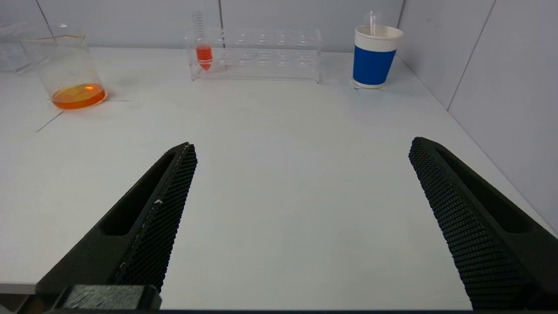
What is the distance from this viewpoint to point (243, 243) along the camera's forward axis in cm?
24.8

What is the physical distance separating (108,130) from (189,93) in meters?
0.141

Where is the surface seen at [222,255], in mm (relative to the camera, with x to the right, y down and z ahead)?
(-49, 79, 238)

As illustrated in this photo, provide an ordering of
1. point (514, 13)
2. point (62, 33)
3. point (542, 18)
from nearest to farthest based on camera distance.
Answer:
point (542, 18)
point (514, 13)
point (62, 33)

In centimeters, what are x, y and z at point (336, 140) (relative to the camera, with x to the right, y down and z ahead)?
(7.3, -2.7, 37.4)

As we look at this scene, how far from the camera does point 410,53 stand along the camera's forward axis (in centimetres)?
57.8

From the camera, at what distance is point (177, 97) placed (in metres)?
0.462

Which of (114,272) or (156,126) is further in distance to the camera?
(156,126)

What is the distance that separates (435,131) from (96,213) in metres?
0.422

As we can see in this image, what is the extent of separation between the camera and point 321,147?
359mm

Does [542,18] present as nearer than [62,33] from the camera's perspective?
Yes

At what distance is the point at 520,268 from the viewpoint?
6.6 cm

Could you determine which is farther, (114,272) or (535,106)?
(535,106)

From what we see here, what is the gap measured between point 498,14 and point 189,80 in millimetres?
467

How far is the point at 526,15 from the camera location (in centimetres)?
30.2

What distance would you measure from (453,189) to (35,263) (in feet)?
0.980

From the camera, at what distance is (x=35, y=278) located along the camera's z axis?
0.717 feet

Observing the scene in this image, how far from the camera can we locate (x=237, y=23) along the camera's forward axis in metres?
0.639

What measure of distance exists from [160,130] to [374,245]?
306 millimetres

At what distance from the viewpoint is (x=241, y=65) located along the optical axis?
54.5 centimetres

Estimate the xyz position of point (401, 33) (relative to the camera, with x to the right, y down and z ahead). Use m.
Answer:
(0.191, -0.202, 0.449)

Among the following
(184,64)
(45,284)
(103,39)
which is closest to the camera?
(45,284)

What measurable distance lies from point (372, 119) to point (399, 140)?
0.058 m
